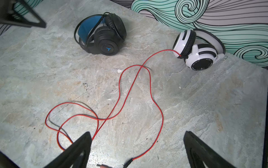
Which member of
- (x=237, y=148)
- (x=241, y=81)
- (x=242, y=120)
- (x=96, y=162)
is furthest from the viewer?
(x=241, y=81)

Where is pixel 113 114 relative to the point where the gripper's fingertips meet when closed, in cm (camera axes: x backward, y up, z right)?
(-23.8, -5.5, -8.4)

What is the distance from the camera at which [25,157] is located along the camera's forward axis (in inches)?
11.40

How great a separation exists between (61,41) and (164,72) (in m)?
0.474

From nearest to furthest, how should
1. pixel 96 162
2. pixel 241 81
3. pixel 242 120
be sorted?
1. pixel 96 162
2. pixel 242 120
3. pixel 241 81

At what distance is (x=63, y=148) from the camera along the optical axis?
0.978ft

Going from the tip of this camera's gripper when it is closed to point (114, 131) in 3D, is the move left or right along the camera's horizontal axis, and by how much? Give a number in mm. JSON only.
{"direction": "left", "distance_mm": 77}

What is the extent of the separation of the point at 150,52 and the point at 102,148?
1.247 feet

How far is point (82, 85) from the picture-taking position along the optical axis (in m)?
0.363

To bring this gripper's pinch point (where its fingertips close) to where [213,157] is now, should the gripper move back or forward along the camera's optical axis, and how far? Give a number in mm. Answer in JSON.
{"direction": "back", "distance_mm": 40}

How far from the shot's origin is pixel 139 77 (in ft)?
1.241

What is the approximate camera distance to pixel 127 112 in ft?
1.102

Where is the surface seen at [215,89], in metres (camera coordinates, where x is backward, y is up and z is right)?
(-0.370, -0.024, 0.304)

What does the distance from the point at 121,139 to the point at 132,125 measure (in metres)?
0.054

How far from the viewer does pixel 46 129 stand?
314mm

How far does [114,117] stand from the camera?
330 millimetres

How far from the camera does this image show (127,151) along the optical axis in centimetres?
30.0

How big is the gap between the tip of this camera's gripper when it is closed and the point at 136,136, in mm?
248

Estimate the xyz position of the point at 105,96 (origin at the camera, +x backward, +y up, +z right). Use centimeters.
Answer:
(-35.2, -4.9, -12.1)

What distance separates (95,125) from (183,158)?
311mm

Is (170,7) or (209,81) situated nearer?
(209,81)

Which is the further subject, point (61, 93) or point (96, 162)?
point (61, 93)

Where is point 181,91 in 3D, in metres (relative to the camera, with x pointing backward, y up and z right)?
(-0.364, -0.033, 0.170)

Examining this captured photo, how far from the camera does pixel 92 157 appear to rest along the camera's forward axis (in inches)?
11.52

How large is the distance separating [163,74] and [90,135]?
13.27 inches

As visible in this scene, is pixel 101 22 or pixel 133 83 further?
pixel 101 22

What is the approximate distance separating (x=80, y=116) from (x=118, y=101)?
14.0cm
